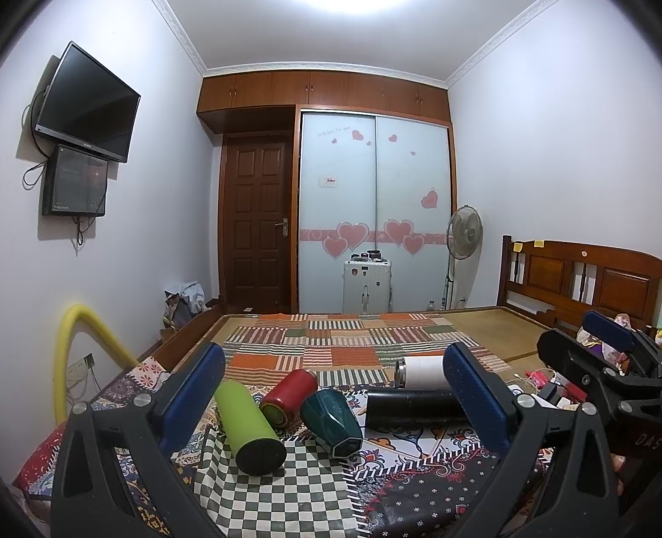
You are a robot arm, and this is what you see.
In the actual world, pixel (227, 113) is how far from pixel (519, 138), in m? Approximately 2.52 meters
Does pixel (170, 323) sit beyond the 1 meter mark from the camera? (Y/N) Y
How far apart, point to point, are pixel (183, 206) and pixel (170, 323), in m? Approximately 1.04 meters
